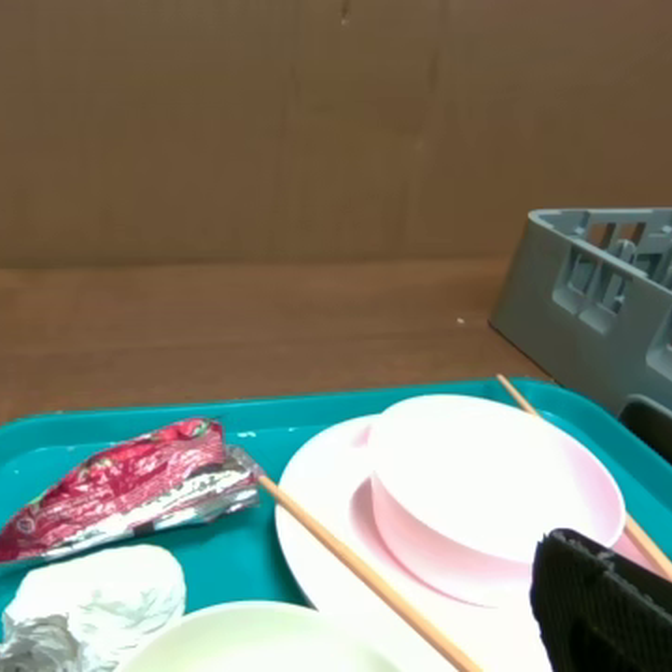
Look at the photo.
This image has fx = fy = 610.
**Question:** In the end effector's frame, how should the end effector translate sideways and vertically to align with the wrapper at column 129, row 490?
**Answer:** left 0.056 meters; down 0.120 meters

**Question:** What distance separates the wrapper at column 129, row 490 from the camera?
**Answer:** 0.290 meters

